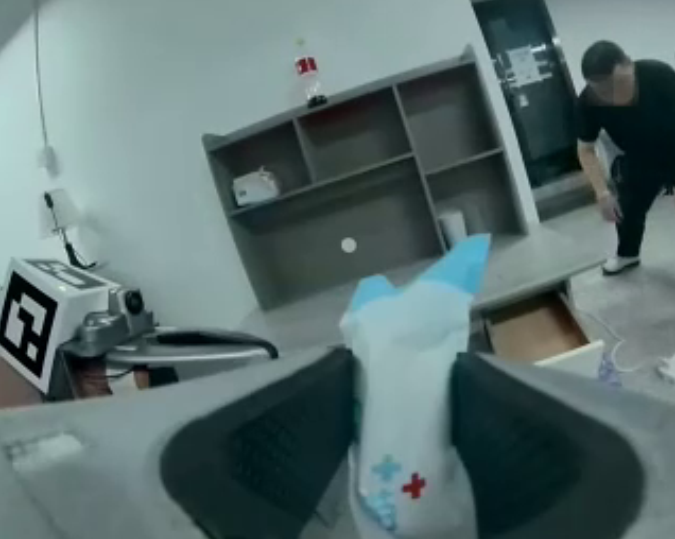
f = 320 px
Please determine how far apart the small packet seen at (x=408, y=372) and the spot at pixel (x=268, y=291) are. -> approx 107.2 centimetres
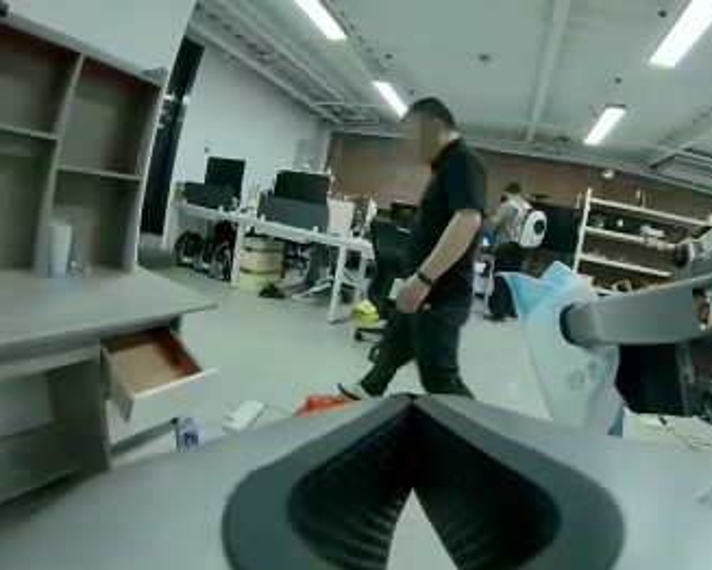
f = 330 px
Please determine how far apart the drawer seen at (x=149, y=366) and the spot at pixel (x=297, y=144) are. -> approx 515.7 centimetres
